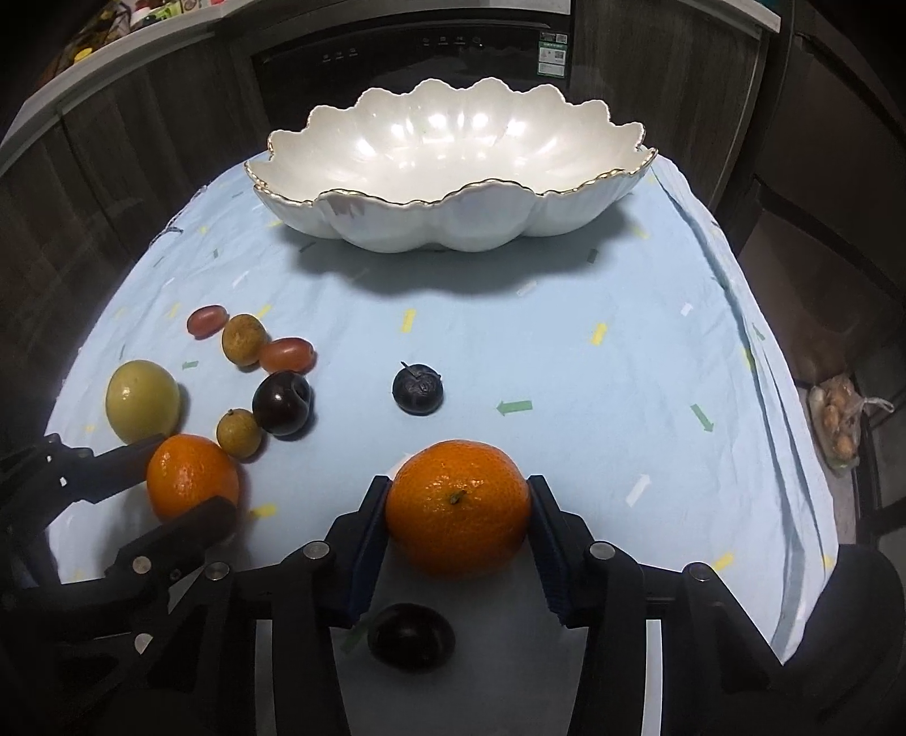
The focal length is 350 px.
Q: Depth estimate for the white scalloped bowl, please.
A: 14.4 cm
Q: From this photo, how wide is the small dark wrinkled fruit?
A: 2.2 cm
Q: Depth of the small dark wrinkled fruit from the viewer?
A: 14.2 cm
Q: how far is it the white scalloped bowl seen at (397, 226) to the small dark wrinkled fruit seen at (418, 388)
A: 7.4 cm
